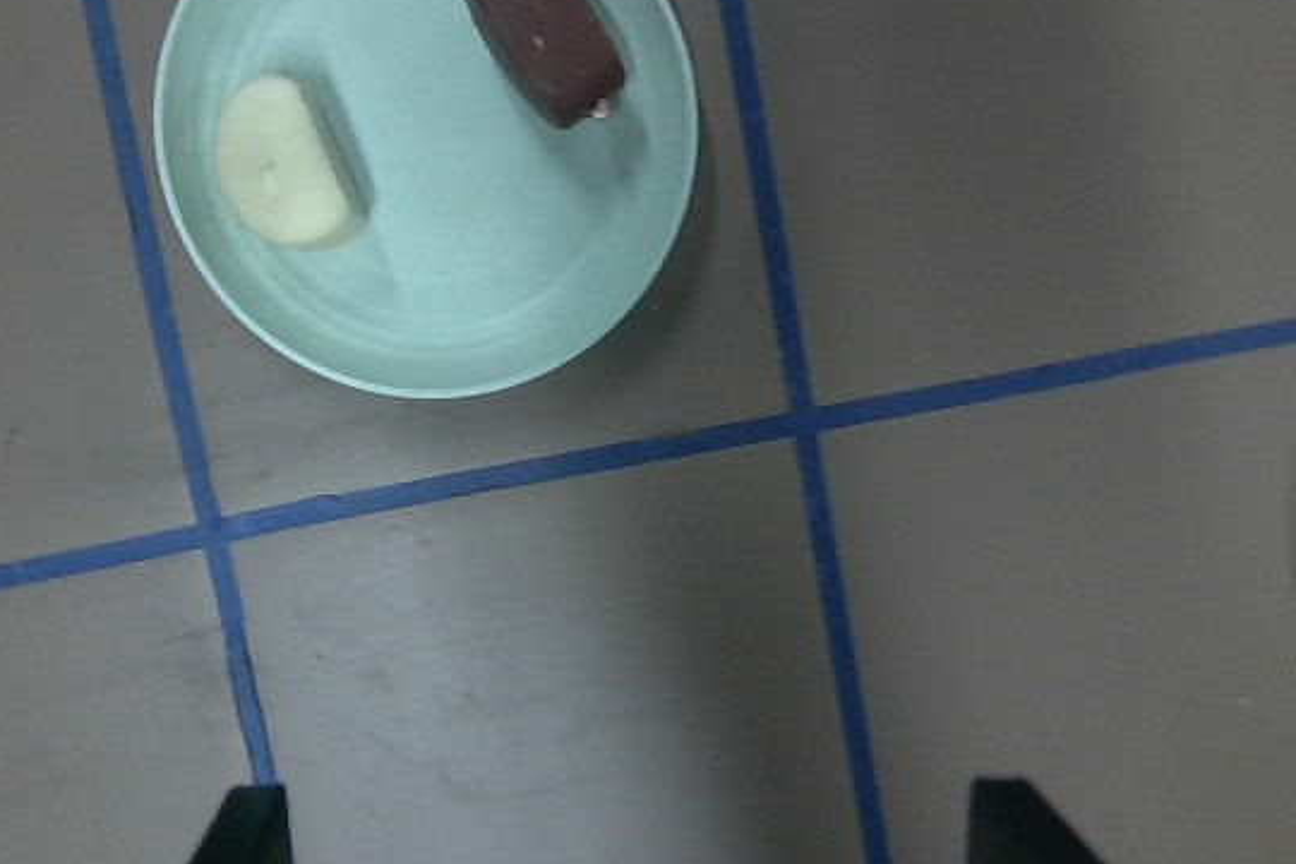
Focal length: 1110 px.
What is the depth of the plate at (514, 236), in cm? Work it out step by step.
Physical size ≈ 19.9 cm
Edge pixels: (154, 122), (697, 122)
Apparent size = 697 - 154 = 543 px
Depth = focal length · physical size / apparent size = 1110 · 19.9 / 543 = 40.7 cm
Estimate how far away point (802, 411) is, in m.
0.445
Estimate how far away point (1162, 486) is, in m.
0.450
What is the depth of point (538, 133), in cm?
43.1
